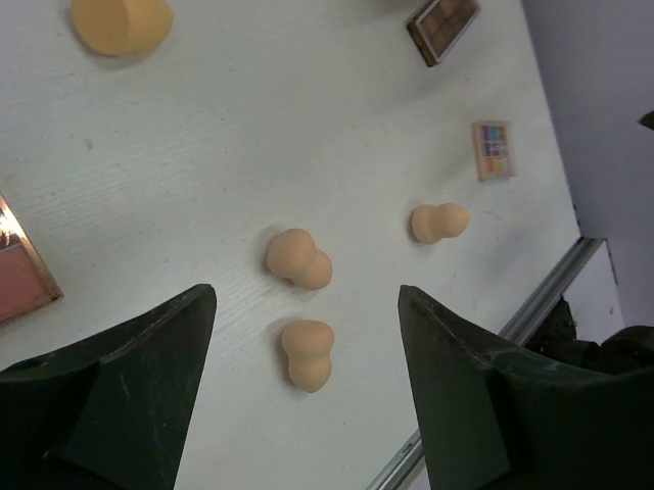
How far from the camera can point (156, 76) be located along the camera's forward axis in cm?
26.4

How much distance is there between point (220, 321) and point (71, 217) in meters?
0.115

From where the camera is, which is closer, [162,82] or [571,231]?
[162,82]

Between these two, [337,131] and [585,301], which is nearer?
[337,131]

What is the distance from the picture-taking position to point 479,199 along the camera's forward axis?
1.584 feet

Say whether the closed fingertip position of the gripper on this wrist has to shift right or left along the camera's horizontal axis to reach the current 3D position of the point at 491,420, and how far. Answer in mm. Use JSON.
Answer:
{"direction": "right", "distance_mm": 35}

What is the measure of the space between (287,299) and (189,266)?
3.26 inches

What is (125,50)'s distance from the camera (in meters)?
0.233

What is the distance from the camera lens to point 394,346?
1.276 feet

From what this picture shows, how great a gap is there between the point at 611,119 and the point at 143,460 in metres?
0.753

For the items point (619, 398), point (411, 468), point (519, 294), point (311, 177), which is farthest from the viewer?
point (519, 294)

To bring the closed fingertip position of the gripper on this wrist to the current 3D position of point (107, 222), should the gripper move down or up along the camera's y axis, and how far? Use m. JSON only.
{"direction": "up", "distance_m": 0.033}

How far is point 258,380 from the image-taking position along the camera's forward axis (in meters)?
0.302

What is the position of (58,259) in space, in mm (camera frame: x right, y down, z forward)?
(-150, 6, 229)

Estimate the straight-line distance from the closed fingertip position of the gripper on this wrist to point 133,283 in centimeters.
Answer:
15.2

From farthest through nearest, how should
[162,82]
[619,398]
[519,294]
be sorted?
[519,294] → [162,82] → [619,398]

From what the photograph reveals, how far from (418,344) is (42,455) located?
93 millimetres

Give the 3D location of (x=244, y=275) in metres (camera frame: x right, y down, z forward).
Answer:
(-0.055, 0.019, 0.298)

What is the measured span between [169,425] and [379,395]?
29.8 centimetres

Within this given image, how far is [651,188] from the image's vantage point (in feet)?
2.019

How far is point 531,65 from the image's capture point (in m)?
0.573

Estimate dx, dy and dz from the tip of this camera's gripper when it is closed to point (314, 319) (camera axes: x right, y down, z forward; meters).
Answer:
(0.001, 0.041, 0.184)

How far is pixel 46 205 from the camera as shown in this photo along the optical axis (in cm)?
22.6

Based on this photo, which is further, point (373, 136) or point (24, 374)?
point (373, 136)

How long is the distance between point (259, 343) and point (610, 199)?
2.164 feet

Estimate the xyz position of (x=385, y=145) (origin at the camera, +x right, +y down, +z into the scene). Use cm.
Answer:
(6.5, -10.1, 39.1)

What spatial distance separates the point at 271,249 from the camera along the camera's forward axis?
0.972ft
